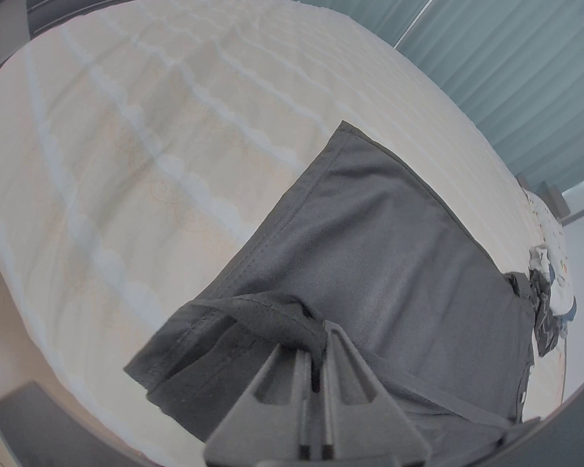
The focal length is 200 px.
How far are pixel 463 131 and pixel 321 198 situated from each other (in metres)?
0.78

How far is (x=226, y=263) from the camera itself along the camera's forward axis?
5.04 inches

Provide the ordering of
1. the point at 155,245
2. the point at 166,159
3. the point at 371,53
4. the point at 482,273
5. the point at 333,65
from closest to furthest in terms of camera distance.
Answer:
the point at 155,245 → the point at 166,159 → the point at 482,273 → the point at 333,65 → the point at 371,53

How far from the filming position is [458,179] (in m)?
0.32

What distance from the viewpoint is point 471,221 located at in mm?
276

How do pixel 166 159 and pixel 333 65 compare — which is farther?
pixel 333 65

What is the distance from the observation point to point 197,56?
188 millimetres

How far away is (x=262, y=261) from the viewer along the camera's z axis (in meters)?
0.13

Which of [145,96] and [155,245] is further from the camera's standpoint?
[145,96]

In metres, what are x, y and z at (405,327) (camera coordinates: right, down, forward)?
(0.094, 0.081, 0.148)

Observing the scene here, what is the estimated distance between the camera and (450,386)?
0.434ft

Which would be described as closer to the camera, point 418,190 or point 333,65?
point 418,190

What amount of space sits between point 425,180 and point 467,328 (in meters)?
0.21

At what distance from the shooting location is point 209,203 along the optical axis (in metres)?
0.14

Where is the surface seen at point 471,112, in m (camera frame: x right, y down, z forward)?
(1.202, -0.819, 0.914)

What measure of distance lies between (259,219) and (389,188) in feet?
0.48

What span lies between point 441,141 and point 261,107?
0.42 m

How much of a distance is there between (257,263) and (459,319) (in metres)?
0.22

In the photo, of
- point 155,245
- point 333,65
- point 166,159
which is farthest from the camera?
point 333,65

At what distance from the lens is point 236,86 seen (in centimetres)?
19.1

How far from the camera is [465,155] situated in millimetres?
411

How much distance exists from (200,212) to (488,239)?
0.47 meters

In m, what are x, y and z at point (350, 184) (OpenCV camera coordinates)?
(0.055, -0.047, 0.185)
